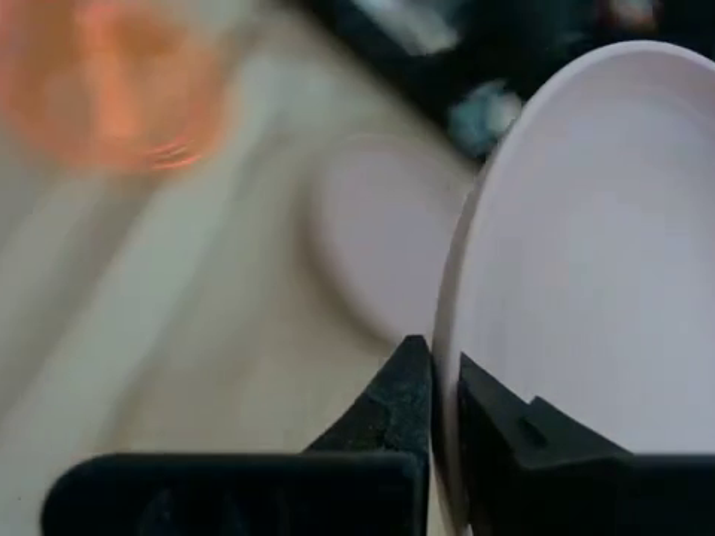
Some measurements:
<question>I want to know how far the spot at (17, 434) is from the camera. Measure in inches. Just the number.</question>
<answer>8.5</answer>
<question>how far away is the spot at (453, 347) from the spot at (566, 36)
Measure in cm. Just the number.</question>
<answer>43.7</answer>
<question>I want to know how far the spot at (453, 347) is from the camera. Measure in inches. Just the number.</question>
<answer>3.7</answer>
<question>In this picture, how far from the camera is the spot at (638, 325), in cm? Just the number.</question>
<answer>14.6</answer>
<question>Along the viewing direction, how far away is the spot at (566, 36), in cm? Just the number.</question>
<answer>42.8</answer>
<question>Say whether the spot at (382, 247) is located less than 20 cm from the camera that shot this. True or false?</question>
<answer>False.</answer>
